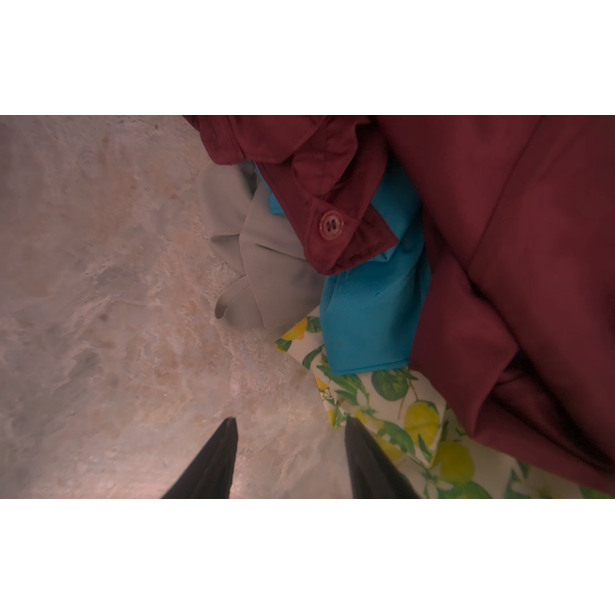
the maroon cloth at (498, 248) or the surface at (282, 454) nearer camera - the maroon cloth at (498, 248)
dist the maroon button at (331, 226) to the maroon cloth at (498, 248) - 6.1 cm
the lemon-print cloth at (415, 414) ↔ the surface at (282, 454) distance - 10.8 cm
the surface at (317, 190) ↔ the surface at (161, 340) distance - 13.8 cm
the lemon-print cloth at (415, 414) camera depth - 11.3 cm
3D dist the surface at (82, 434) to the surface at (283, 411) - 13.2 cm
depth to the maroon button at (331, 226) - 9.3 cm
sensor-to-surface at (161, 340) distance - 15.3 cm
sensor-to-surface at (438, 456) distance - 12.5 cm
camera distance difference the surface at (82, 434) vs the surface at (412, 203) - 3.0 cm
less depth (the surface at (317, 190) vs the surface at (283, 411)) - the surface at (317, 190)
